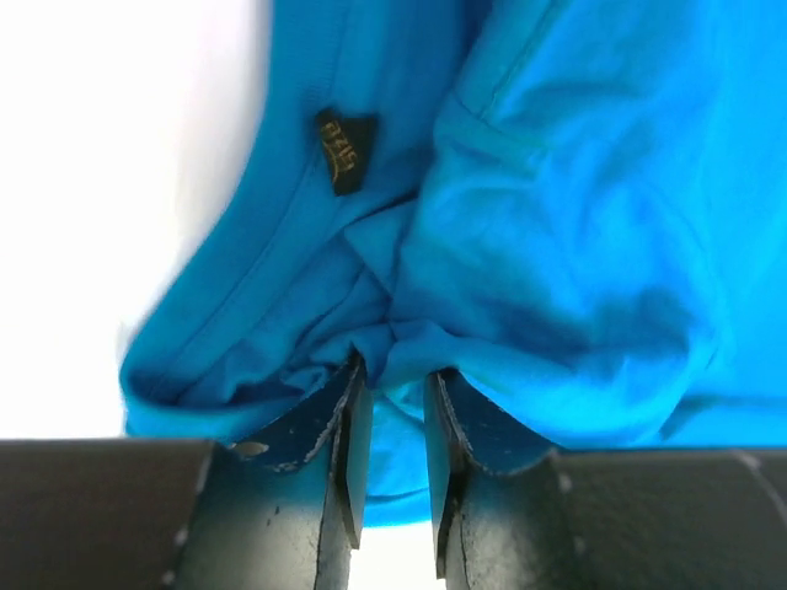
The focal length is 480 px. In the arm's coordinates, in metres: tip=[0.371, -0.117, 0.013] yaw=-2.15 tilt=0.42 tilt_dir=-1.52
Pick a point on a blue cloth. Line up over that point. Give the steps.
Blue cloth: pixel (581, 252)
Going straight down, the gripper lands at: (394, 357)
Offset right in the image ≈ 0.052 m
Offset up in the image ≈ 0.034 m
Image right, in the arm's axes = (cos(yaw), sin(yaw)) = (cos(-2.15), sin(-2.15)) = (-0.547, -0.837)
Image up, in the arm's axes = (-sin(yaw), cos(yaw)) = (0.837, -0.547)
Move = offset right × image right + offset up × image up = 0.052 × (-0.547, -0.837) + 0.034 × (0.837, -0.547) = (0.000, -0.062) m
Goal = tip + move = (0.371, -0.117) + (0.000, -0.062) = (0.371, -0.179) m
Length of the move = √(0.000² + (-0.062)²) = 0.062 m
Lined up to begin with (within 0.02 m)? 0.062 ≥ 0.02, so no
